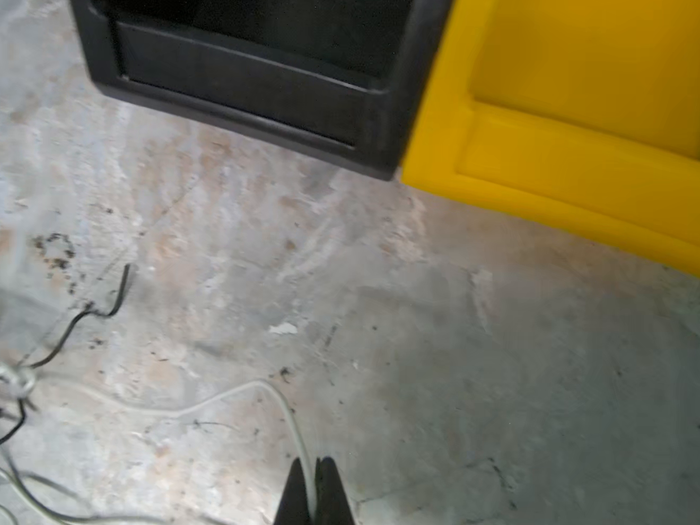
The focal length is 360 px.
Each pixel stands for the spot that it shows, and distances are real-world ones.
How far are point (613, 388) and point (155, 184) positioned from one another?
0.656ft

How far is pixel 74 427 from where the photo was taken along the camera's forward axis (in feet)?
0.440

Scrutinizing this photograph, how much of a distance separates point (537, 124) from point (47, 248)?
19.4cm

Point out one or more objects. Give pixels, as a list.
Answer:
- single white cable [256,384]

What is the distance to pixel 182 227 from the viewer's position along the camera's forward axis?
0.150 metres

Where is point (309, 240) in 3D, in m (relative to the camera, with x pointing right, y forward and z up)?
(-0.017, 0.150, 0.008)

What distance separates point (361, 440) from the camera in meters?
0.138

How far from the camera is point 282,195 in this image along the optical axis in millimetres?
153

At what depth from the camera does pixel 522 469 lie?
13.8 centimetres

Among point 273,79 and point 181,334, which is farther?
point 181,334

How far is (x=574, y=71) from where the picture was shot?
16.2 centimetres

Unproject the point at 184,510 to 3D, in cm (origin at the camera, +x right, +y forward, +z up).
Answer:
(-6.5, 13.1, -9.1)

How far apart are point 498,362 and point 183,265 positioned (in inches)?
5.21

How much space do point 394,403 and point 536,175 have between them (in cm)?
8.9

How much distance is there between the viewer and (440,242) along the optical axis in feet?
0.497

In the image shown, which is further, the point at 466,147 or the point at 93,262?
the point at 93,262

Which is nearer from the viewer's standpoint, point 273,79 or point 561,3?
point 273,79

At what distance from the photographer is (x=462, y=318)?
14.7 centimetres
